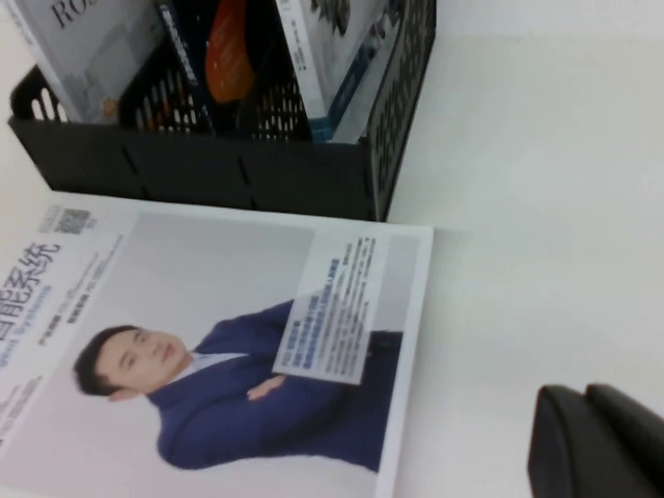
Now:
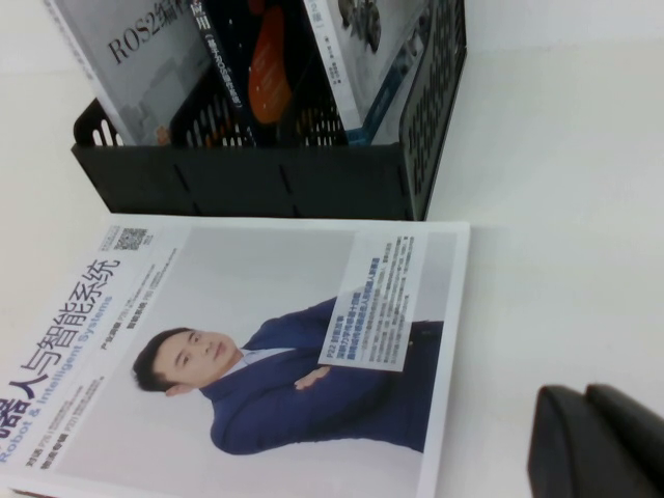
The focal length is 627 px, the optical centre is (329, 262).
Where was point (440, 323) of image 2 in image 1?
[399, 333]
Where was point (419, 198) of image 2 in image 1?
[382, 196]
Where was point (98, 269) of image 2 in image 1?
[35, 253]
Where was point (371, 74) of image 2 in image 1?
[338, 59]
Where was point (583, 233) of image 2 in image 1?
[544, 242]
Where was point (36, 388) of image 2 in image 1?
out of view
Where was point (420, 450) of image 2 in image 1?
[375, 470]
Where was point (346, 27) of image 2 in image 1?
[314, 9]
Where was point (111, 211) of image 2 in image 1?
[51, 188]
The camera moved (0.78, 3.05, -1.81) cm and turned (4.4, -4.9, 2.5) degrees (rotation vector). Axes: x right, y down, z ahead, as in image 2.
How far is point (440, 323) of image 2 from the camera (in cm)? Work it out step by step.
In image 1: (399, 333)
Lens distortion: small
Without the rotation = (399, 333) rotated by (-4.4, 4.9, -2.5) degrees = (459, 379)
Shift in y = 379 - 323 = 56 px
Pixels from centre = 379 - 262 = 117 px
Depth = (focal length · move down - pixels from centre · move ahead) / shift = (627 · 3.05 - 117 · (-1.81)) / 56 = (1912.35 - (-211.77)) / 56 = 2124.12 / 56 = 37.9 cm
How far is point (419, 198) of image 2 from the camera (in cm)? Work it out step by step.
In image 1: (382, 196)
Lens distortion: small
Without the rotation = (382, 196) rotated by (-4.4, 4.9, -2.5) degrees = (434, 241)
Shift in y = 241 - 198 = 43 px
Pixels from centre = 241 - 262 = -21 px
Depth = (focal length · move down - pixels from centre · move ahead) / shift = (627 · 3.05 - (-21) · (-1.81)) / 43 = (1912.35 - 38.01) / 43 = 1874.34 / 43 = 43.6 cm
